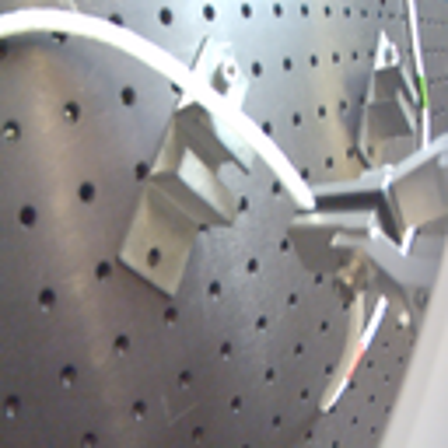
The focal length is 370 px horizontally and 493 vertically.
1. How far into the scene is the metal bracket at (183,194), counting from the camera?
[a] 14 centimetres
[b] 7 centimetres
a
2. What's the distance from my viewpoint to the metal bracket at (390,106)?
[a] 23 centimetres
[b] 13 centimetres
a
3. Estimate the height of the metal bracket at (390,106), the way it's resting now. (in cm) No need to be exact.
3 centimetres
